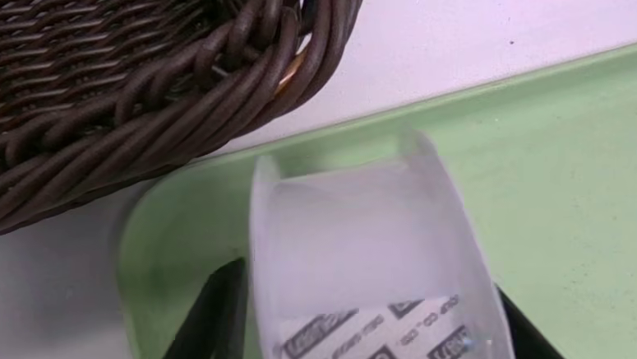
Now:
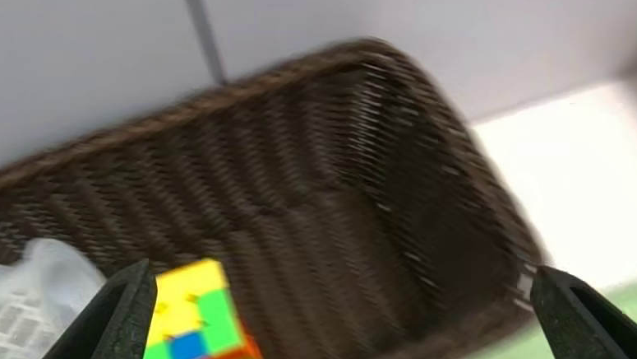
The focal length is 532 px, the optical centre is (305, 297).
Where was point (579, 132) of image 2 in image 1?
out of view
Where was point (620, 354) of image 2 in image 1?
on the gripper
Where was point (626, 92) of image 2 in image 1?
out of view
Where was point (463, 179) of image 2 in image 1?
out of view
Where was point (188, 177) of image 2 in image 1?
out of view
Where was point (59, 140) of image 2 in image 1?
out of view
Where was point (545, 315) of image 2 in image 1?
on the gripper
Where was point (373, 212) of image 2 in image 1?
out of view
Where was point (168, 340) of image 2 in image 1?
out of view
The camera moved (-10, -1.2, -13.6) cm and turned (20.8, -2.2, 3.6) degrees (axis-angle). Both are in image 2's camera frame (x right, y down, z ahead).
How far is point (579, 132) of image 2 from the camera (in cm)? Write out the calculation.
Same point in image 1: out of view, so can't triangulate
Estimated depth ≈ 40.0 cm
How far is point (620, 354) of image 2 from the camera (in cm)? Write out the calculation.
Same point in image 1: it moves with the camera, so can't triangulate
Estimated depth ≈ 9.1 cm
